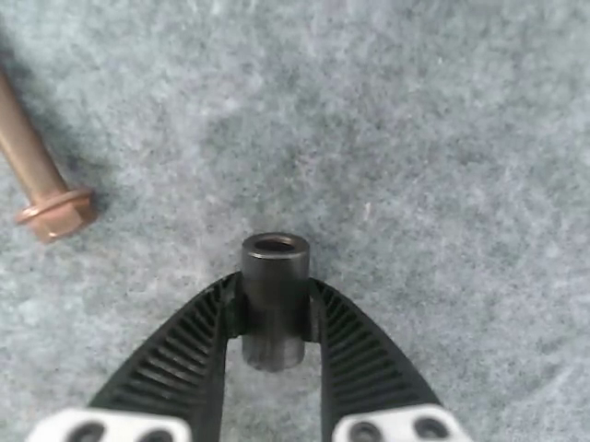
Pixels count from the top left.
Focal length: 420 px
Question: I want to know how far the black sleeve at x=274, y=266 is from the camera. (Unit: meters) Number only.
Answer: 0.105

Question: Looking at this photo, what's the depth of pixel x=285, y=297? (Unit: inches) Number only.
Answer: 4.3

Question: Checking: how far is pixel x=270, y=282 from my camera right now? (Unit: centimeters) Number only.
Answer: 10.7

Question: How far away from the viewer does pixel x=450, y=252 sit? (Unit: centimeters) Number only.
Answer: 12.3

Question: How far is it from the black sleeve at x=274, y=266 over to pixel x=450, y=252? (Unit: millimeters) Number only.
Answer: 54

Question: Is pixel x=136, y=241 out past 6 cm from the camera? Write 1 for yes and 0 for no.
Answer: 1

